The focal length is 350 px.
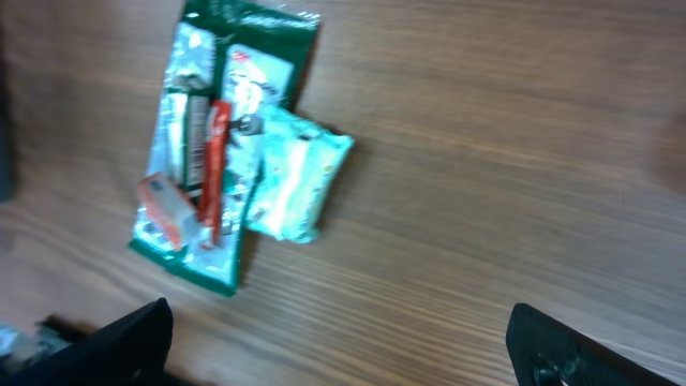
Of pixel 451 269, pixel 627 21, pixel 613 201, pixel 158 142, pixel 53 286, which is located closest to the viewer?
pixel 627 21

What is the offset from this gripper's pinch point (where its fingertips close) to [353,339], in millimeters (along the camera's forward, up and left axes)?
(254, -113, -14)

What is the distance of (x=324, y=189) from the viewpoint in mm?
295

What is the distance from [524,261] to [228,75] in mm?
299

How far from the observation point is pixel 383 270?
0.32 metres

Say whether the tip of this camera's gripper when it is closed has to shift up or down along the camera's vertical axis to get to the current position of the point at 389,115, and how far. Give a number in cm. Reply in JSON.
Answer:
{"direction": "up", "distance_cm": 9.9}

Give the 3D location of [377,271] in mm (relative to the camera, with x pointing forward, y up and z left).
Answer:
(324, -74, -35)

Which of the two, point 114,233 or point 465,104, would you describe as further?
point 114,233

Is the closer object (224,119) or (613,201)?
(613,201)

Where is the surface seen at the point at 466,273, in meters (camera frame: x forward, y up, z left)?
(0.297, -0.070, -0.109)

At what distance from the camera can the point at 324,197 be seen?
0.33 m

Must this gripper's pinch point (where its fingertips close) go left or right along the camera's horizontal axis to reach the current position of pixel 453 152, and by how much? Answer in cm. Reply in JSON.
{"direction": "right", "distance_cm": 9.2}

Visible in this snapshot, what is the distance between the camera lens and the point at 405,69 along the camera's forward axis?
27.8 centimetres

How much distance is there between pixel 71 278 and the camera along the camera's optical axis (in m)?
0.48

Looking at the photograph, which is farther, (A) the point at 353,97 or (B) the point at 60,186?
(B) the point at 60,186

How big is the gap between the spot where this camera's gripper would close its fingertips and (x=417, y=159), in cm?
21.5

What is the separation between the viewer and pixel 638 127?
23.7 centimetres

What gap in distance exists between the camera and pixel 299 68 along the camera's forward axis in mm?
297

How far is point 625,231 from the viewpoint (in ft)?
0.83

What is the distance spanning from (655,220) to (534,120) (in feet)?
0.36

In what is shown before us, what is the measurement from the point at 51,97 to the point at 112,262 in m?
0.21

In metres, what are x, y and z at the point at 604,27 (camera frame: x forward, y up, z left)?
(0.232, 0.111, -0.178)

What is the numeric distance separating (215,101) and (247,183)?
82mm

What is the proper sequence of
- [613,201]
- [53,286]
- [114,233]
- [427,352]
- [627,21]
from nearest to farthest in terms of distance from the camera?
[627,21]
[613,201]
[427,352]
[114,233]
[53,286]

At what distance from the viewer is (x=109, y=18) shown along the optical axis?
0.36 metres

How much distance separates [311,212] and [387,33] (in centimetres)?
15.9

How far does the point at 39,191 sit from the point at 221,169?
1.063 feet
